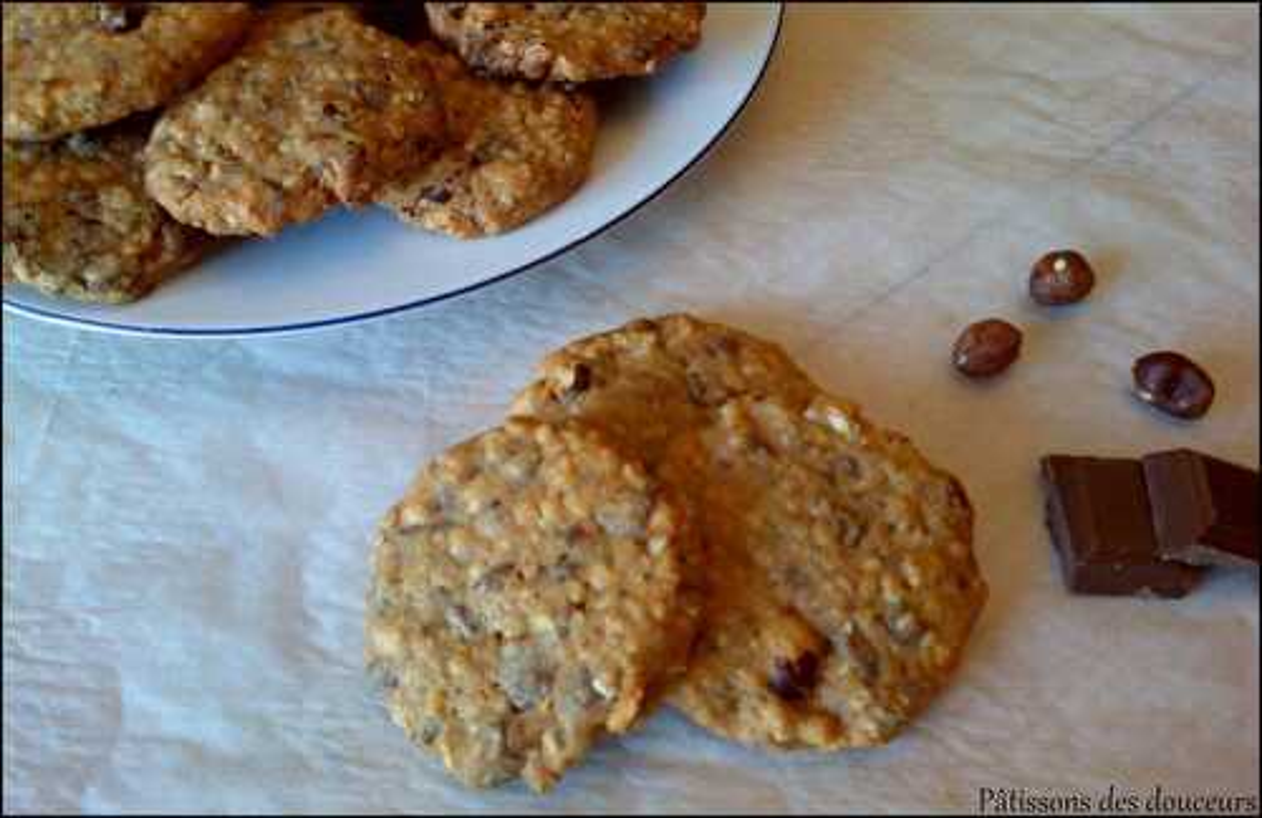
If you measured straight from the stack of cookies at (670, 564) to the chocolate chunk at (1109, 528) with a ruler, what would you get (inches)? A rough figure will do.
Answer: That's roughly 3in.
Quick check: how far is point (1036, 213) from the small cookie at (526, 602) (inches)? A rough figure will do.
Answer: My estimate is 6in.
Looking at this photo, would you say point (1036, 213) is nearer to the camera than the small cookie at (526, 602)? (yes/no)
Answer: no
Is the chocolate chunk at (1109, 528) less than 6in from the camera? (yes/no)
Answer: no
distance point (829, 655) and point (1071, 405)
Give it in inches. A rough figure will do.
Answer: Around 4in.
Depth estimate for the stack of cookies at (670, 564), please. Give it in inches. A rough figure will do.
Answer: Maybe 13in.
